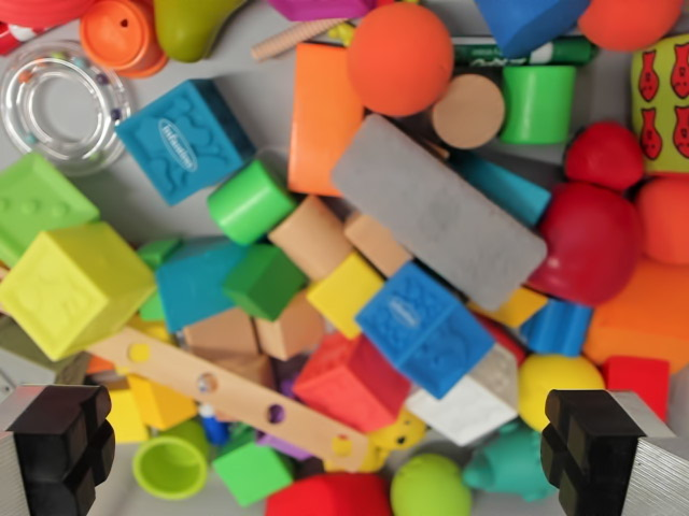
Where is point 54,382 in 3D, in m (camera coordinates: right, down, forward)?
(-0.186, 0.077, 0.343)

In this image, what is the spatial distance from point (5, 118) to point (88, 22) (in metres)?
0.10

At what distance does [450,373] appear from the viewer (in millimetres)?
337

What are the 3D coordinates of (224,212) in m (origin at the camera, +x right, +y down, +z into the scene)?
(-0.082, -0.030, 0.348)

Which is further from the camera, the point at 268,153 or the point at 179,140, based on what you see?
the point at 268,153

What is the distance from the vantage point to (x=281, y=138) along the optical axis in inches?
14.45

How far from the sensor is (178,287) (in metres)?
0.35

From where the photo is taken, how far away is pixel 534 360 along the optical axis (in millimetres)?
392

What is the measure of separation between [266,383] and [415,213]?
0.574ft

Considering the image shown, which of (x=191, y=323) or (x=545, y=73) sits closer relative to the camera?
(x=545, y=73)

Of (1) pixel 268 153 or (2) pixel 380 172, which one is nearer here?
(2) pixel 380 172

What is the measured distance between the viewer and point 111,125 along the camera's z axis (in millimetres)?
358

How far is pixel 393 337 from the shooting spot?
0.32 metres

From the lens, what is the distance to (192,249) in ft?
1.21

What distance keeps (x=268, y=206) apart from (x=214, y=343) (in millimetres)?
108

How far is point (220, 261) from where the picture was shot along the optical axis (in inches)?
14.43

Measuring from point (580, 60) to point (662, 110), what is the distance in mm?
56

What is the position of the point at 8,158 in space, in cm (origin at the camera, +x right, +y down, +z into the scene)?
(-23.3, -6.9, 37.2)

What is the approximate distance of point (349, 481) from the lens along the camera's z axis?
1.360 feet

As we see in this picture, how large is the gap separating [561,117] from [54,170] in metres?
0.31

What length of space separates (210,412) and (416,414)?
0.509ft
